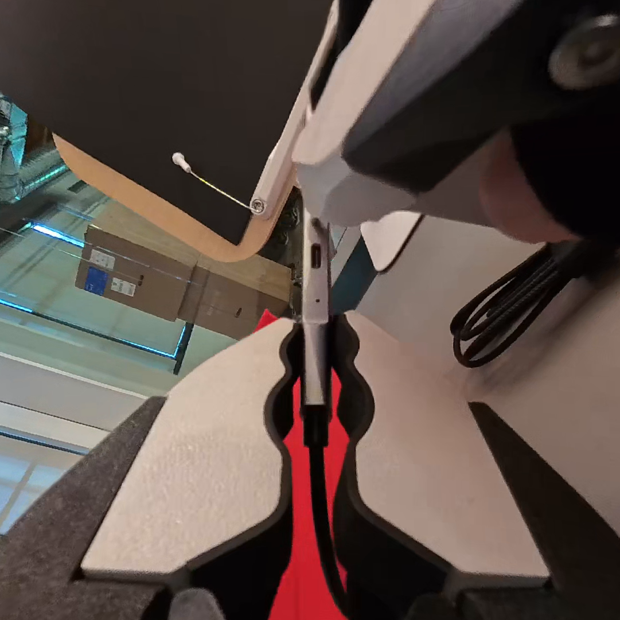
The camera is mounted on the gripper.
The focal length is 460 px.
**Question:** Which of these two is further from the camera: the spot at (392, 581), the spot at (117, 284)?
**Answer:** The spot at (117, 284).

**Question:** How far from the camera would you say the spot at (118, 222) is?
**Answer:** 130.1 in.

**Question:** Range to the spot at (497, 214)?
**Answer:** 2.9 in.

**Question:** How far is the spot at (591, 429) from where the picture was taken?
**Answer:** 7.4 in.

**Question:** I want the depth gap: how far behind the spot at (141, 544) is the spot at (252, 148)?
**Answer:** 13.5 in.

